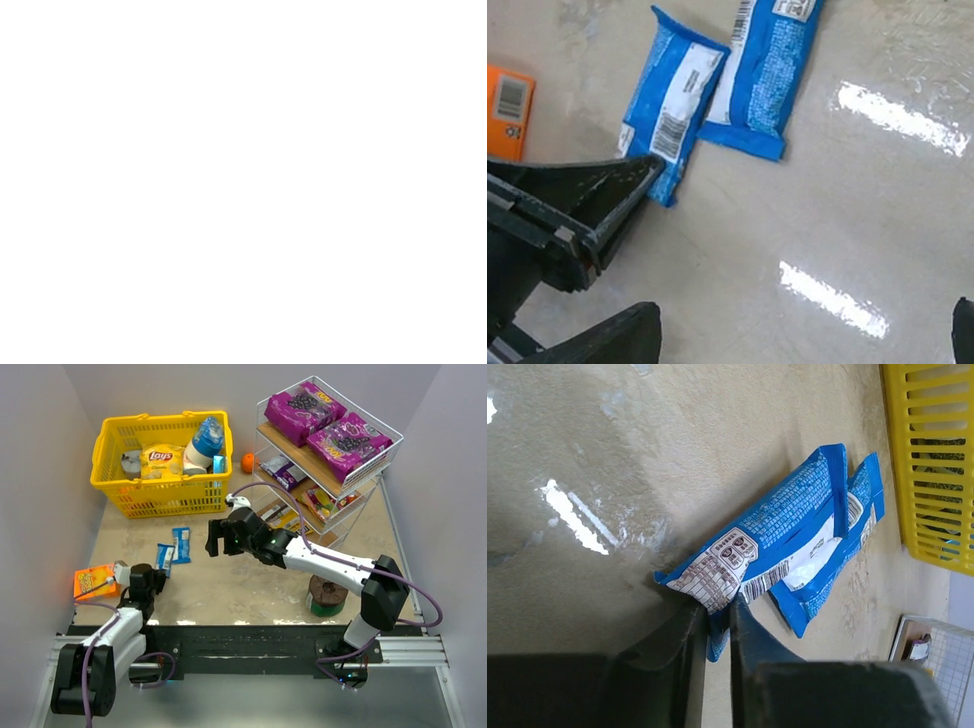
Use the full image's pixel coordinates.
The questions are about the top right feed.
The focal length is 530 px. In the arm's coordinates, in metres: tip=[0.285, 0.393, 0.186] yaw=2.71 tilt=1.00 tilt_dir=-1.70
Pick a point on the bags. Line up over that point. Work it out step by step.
Bags: pixel (772, 36)
Spot straight below the gripper: (932, 296)
Error right in the picture ~ -0.087 m
Error up in the picture ~ 0.158 m
Picture right, in the arm's axes = (cos(yaw), sin(yaw)) = (cos(2.71), sin(2.71)) = (-0.908, 0.418)
Picture up, in the arm's axes = (-sin(yaw), cos(yaw)) = (-0.418, -0.908)
Move = error right * picture right + error up * picture up = -0.087 * (-0.908, 0.418) + 0.158 * (-0.418, -0.908) = (0.013, -0.180) m
Target = tip + move = (0.285, 0.393) + (0.013, -0.180) = (0.298, 0.213) m
Distance to move = sqrt(0.013**2 + (-0.180)**2) = 0.180 m
Lined up already (within 0.02 m)? 0.180 >= 0.02, so no
